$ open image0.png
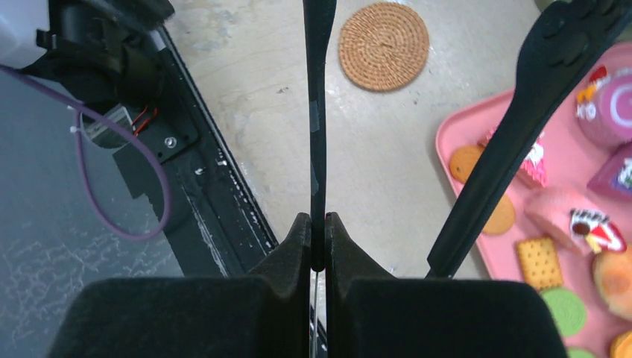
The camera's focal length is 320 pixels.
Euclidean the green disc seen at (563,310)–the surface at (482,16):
0.305 m
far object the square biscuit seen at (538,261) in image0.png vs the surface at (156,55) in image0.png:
the surface at (156,55) in image0.png
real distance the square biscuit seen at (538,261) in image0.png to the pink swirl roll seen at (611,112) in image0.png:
0.147 m
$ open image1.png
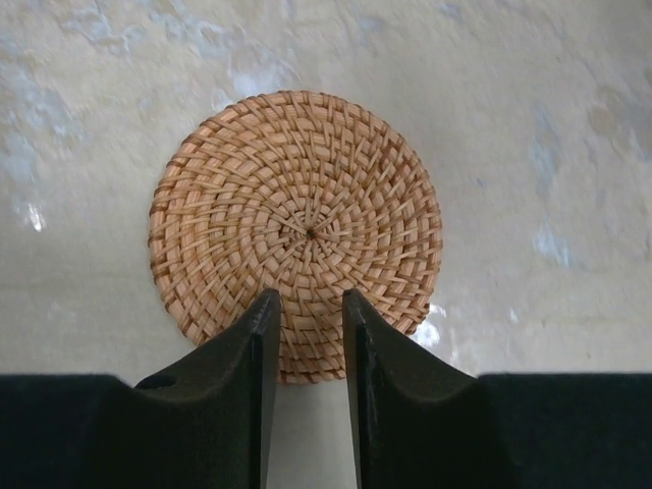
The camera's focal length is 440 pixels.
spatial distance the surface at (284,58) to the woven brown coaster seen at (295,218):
0.064 m
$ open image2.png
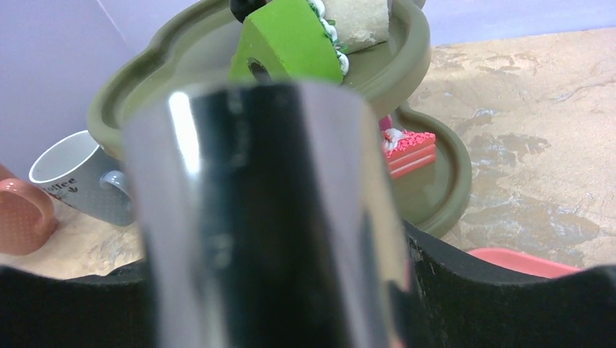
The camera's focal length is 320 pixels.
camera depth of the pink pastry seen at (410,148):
0.255 m
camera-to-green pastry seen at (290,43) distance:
0.133 m
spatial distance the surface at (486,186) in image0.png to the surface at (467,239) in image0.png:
0.025 m
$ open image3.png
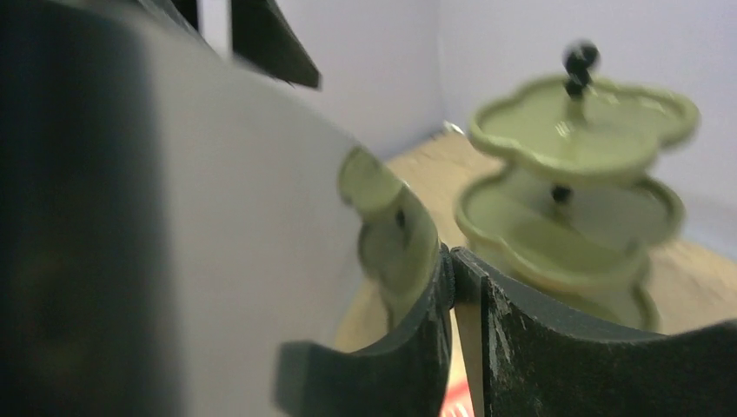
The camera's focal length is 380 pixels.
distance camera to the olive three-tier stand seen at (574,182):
0.318 m
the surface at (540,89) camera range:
0.442 m
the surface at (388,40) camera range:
0.766 m
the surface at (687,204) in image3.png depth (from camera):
0.550 m
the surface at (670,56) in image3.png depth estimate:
0.488 m
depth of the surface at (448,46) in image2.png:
0.396 m
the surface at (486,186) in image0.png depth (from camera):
0.135 m
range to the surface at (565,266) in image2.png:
0.186 m
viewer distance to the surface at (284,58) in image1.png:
0.171 m
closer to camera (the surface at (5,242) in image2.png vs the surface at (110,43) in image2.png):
the surface at (5,242) in image2.png
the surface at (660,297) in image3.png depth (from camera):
0.483 m
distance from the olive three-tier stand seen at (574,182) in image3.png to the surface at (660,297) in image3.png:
0.292 m
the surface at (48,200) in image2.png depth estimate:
0.314 m
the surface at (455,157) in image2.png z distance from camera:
0.264 m
